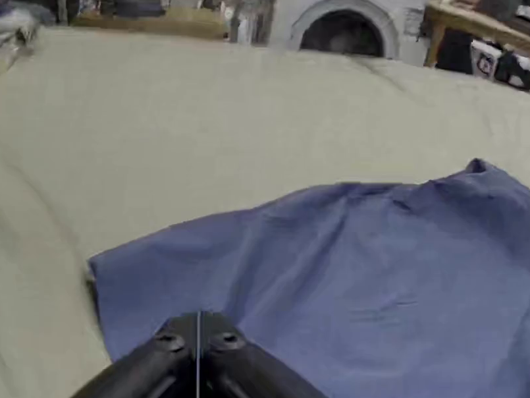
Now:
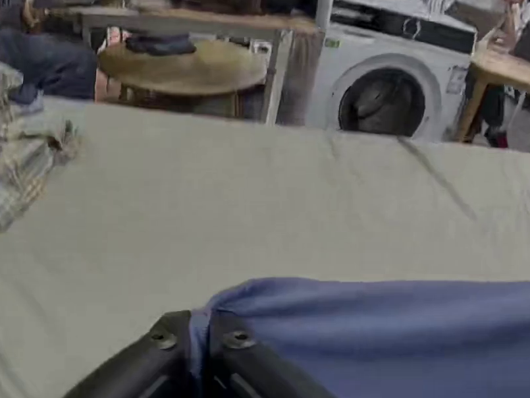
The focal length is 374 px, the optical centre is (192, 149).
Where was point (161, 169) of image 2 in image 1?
[116, 60]
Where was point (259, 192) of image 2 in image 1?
[206, 74]
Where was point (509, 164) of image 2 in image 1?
[466, 83]
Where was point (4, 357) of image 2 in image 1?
out of view
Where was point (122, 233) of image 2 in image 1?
[73, 91]
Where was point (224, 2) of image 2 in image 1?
out of view
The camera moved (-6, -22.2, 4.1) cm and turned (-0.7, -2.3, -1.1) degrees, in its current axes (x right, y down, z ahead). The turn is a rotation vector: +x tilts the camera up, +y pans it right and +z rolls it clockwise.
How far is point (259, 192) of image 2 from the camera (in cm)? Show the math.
Match in image 1: (206, 74)
Lens distortion: small
With the camera's turn undone = (206, 74) rotated by (0.7, 2.3, 1.1) degrees = (223, 69)
Parallax in y = 69 - 192 = -123 px
Pixels from centre = 69 - 149 = -80 px
Depth = (focal length * move down - pixels from centre * move ahead) / parallax = (374 * (-22.2) - (-80) * 4.1) / (-123) = (-8302.8 - (-328)) / (-123) = -7974.8 / (-123) = 64.8 cm
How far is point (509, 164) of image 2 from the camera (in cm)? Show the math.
Match in image 1: (466, 83)
Lens distortion: too large to triangulate
Depth: about 79.6 cm
